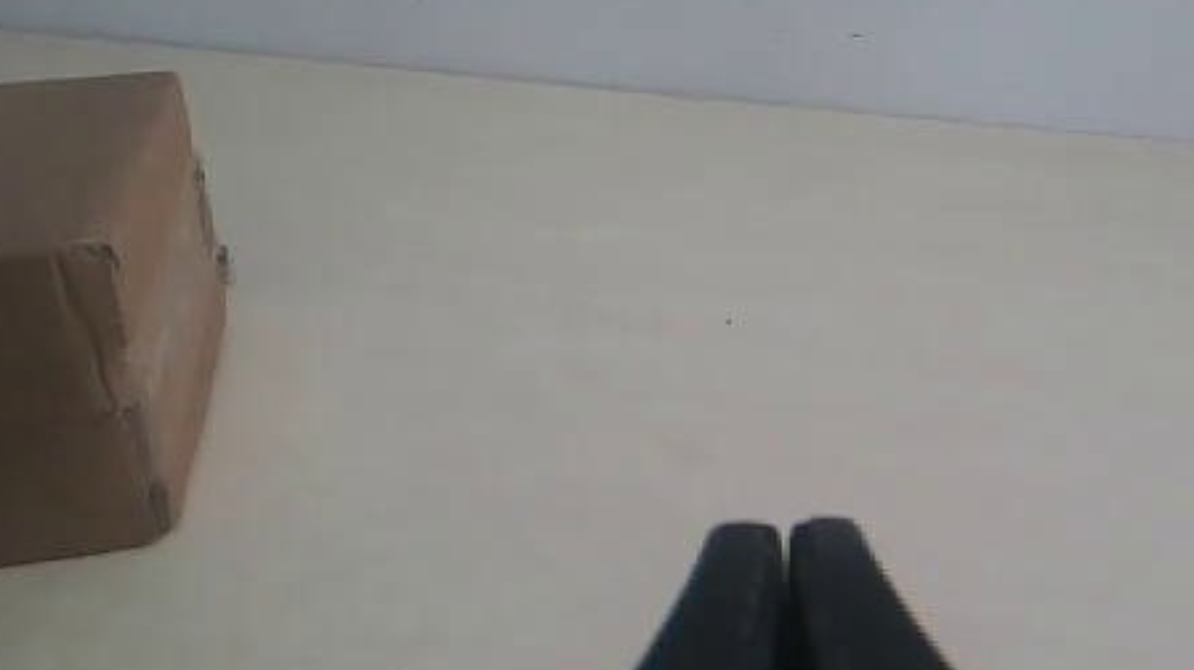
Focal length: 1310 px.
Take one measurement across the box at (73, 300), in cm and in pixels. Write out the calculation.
Physical size ≈ 15.3 cm
Edge pixels: (73, 78), (73, 557)
Apparent size = 557 − 78 = 479 px
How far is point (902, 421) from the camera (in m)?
0.46
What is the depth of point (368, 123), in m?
0.66
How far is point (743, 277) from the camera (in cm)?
54.1
